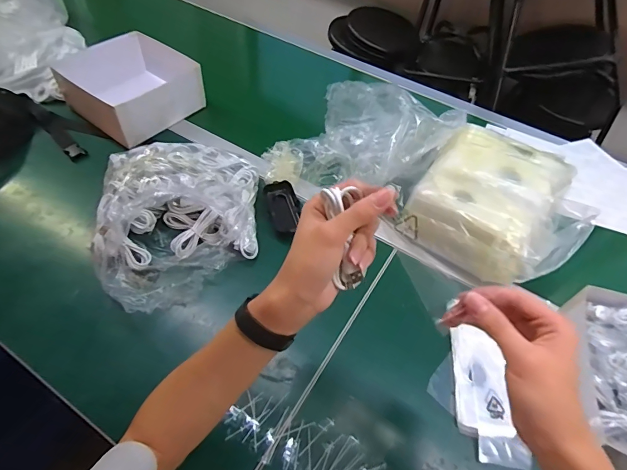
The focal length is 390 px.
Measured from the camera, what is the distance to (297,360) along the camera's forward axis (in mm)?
539

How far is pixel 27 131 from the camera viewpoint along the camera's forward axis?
2.451ft

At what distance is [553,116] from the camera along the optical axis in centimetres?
129.4

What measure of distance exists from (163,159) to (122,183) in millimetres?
79

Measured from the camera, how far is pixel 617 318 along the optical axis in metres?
0.49

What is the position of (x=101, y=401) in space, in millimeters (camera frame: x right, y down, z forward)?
(-281, 220, 517)

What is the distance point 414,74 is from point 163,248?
1302 mm

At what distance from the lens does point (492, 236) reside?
1.789ft

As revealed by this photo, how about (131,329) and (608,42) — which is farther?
(608,42)

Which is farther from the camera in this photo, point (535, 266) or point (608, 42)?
point (608, 42)

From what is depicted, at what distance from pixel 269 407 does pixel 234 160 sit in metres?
0.41

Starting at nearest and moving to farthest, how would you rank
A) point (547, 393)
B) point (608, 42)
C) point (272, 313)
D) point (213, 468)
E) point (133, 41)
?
point (547, 393), point (272, 313), point (213, 468), point (133, 41), point (608, 42)

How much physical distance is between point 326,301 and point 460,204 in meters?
0.32

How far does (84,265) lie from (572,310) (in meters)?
0.69

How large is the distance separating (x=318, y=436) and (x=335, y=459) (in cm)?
3.1

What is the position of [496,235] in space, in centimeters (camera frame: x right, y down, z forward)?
(25.4, 0.1, 54.2)

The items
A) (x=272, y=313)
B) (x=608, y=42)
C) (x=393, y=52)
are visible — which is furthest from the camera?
(x=393, y=52)

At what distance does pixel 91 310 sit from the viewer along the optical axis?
0.55 meters

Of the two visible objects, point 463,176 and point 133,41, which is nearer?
point 463,176

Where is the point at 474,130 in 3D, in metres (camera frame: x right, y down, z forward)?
(0.279, -0.182, 0.678)

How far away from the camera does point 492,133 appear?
0.67 m

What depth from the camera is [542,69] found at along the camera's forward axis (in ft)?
4.11

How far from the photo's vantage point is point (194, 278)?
575 mm
